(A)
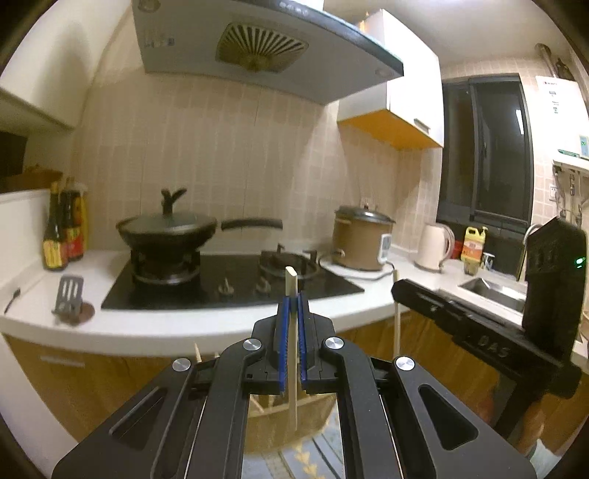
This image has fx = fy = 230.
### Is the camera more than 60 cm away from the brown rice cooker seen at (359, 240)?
yes

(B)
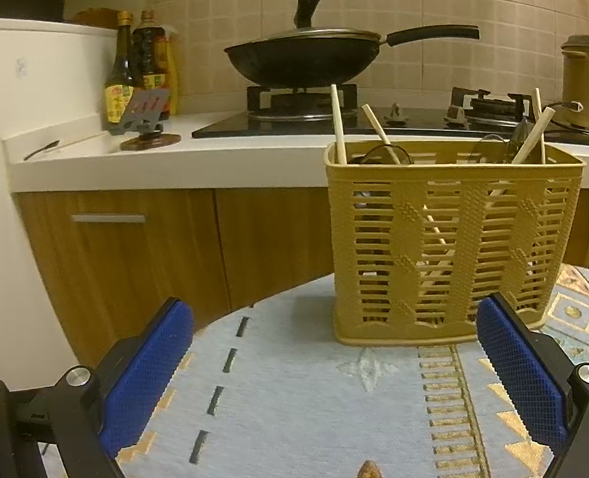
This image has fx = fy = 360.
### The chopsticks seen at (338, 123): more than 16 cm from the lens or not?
yes

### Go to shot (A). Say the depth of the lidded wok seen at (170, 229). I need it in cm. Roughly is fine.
47 cm

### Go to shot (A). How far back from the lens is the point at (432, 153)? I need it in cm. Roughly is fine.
118 cm

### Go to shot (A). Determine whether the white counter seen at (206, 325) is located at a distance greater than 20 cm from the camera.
yes

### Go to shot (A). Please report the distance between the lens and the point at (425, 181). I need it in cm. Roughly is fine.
120 cm

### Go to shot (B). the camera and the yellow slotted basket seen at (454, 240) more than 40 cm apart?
no

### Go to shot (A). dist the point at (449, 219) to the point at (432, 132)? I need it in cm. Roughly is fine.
64 cm

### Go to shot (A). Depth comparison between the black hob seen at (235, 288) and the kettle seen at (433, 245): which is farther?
the kettle

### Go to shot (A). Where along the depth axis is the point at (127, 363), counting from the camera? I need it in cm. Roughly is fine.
32 cm

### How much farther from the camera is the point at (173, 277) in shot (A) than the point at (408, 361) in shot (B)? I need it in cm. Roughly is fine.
30 cm

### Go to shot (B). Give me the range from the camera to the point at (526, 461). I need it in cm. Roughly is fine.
15 cm

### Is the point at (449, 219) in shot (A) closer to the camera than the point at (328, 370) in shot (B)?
no

